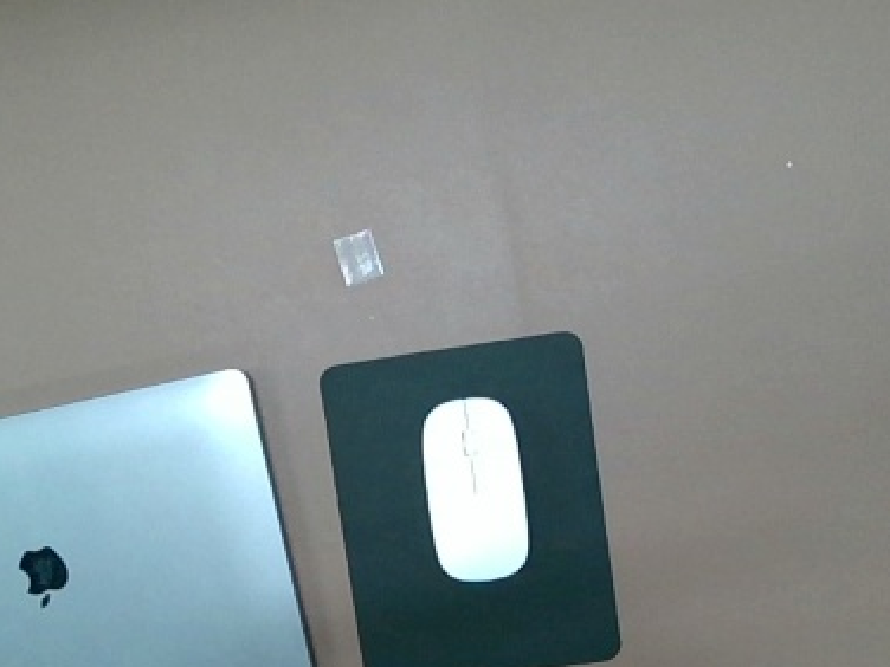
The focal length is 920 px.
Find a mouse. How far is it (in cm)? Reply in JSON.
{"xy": [474, 476], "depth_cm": 56.8}
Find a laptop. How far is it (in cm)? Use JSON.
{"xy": [65, 573], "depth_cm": 57.6}
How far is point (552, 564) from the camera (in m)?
0.57
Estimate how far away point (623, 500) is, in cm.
56.7
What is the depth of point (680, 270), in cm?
55.3
